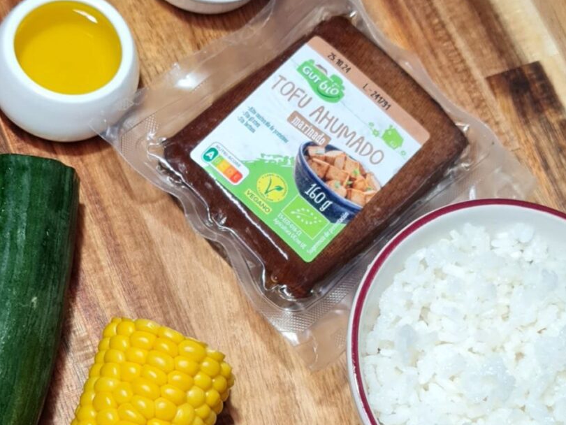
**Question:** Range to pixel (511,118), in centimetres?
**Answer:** 61.2 cm

